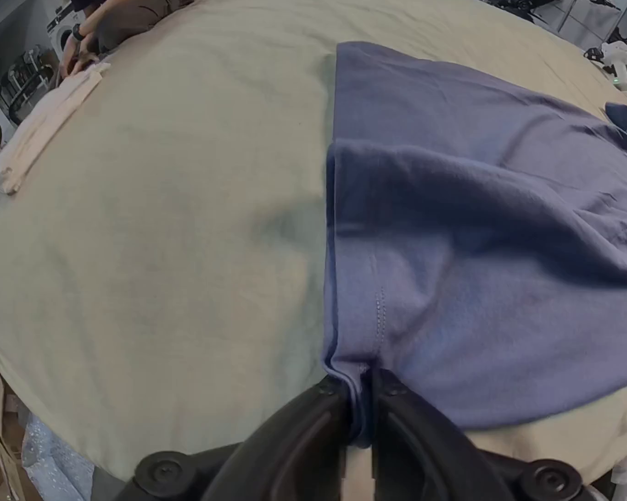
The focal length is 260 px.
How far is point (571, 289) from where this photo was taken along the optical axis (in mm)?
134

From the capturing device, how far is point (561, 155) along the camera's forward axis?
16.9 centimetres

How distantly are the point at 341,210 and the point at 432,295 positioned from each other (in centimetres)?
7.2

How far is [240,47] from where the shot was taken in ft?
0.819

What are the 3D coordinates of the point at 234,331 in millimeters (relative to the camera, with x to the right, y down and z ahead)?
(-43, 42, 130)

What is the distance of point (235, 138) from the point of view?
179 mm

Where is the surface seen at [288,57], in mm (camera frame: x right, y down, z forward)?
(-36, -201, 227)

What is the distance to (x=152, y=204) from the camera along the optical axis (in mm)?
164

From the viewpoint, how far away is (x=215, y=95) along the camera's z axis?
8.16 inches

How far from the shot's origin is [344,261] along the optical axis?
0.462ft

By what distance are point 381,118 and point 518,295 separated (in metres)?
0.165

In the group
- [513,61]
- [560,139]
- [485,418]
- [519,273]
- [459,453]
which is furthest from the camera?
[513,61]

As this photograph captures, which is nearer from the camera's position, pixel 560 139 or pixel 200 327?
pixel 200 327

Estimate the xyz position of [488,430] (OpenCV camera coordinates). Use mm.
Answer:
(110, 121, 116)

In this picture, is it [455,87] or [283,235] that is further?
[455,87]

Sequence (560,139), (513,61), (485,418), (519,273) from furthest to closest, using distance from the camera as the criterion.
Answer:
(513,61) → (560,139) → (519,273) → (485,418)

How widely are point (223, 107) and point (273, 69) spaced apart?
0.222 feet

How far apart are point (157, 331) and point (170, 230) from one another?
62 mm

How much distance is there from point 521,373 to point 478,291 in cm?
6.7

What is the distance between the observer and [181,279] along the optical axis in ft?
0.464

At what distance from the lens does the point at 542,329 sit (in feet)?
0.416

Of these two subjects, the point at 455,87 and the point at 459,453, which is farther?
the point at 455,87

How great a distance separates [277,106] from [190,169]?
0.274 ft
